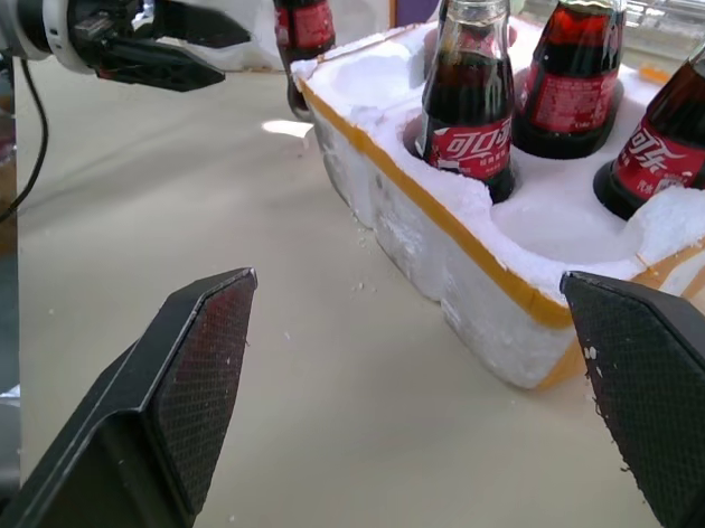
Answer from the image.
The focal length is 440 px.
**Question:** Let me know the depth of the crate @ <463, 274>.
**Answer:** 22.0 cm

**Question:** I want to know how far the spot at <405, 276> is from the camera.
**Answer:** 30.4 cm

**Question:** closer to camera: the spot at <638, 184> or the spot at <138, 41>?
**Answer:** the spot at <638, 184>

